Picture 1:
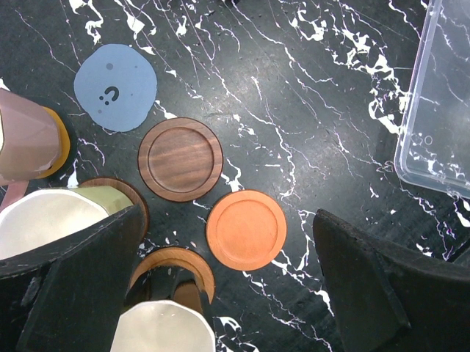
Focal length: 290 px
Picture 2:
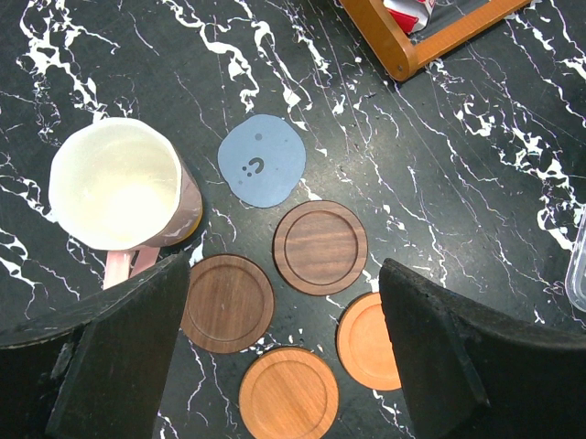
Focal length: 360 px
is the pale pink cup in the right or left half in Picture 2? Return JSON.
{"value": "left"}
